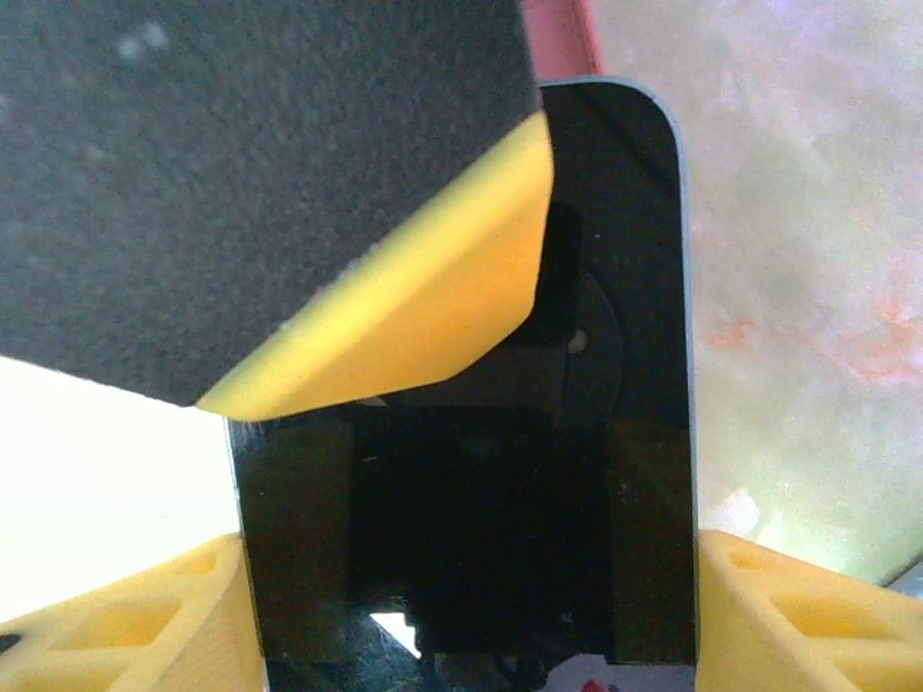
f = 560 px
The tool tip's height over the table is 8 cm.
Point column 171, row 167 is 14 cm above the table.
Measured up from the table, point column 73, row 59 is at 14 cm.
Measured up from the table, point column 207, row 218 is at 13 cm.
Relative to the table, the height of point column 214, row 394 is 13 cm.
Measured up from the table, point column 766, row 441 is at 0 cm.
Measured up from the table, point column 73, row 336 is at 13 cm.
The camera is 17 cm above the table.
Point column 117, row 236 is 13 cm above the table.
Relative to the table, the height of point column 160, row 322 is 13 cm.
